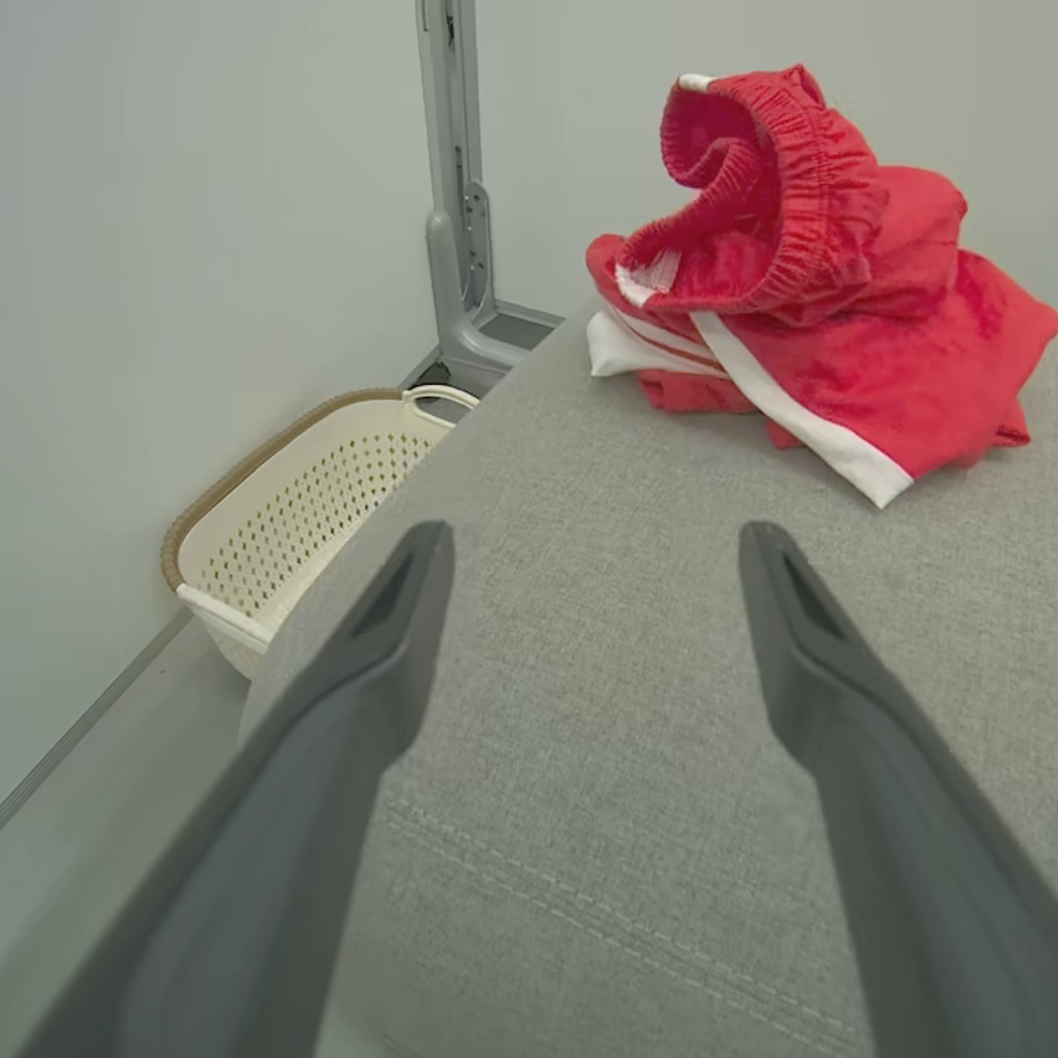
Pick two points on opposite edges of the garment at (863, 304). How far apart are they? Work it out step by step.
True size ~ 16.9 cm
Endpoints: (679, 211), (1021, 385)
Size in pixels = sqrt((1021 - 679)**2 + (385 - 211)**2) = 384 px
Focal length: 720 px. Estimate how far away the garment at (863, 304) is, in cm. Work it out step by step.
Depth = focal length * true size / size in pixels = 720 * 16.9 / 384 = 31.7 cm
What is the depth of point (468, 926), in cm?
23.9
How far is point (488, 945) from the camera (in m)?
0.236
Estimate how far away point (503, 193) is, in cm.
94.8
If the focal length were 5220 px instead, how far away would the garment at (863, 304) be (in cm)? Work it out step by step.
Depth = focal length * true size / size in pixels = 5220 * 16.9 / 384 = 229.7 cm
